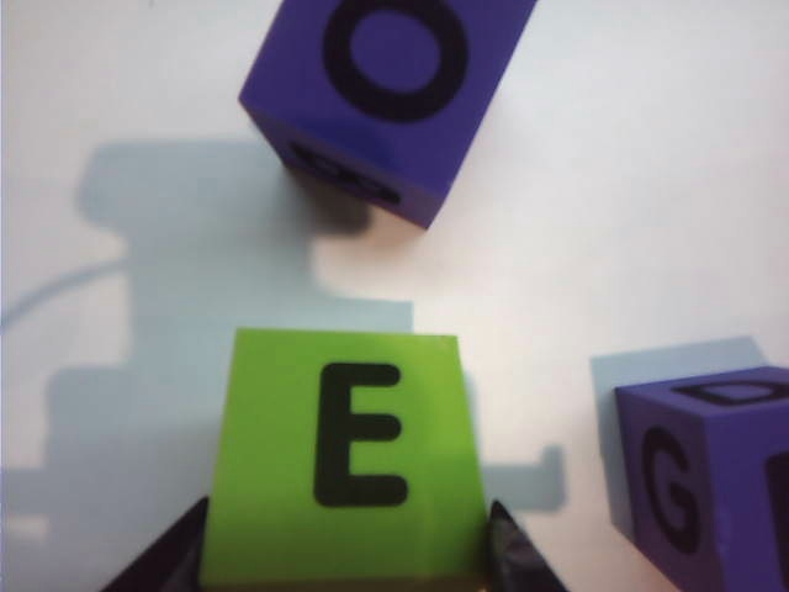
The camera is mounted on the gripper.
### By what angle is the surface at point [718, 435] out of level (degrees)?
Approx. 5 degrees

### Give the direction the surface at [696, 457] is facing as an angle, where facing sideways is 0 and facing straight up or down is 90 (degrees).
Approx. 1 degree

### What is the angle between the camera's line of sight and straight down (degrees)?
Approx. 1 degree

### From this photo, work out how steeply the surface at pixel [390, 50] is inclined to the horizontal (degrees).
Approx. 1 degree

